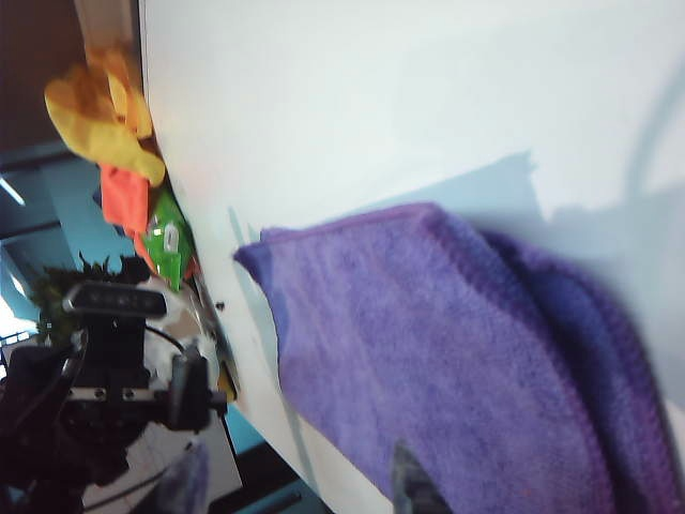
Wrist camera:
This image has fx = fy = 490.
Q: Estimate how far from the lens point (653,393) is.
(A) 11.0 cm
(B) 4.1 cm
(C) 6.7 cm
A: (A)
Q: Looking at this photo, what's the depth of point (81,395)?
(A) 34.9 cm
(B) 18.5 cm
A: (A)
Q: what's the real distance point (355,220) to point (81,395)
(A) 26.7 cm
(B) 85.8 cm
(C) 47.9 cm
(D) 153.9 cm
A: (A)
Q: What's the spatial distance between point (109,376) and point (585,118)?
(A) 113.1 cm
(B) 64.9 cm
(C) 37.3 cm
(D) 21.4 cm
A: (C)
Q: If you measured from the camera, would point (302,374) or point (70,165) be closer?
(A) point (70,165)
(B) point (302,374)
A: (B)
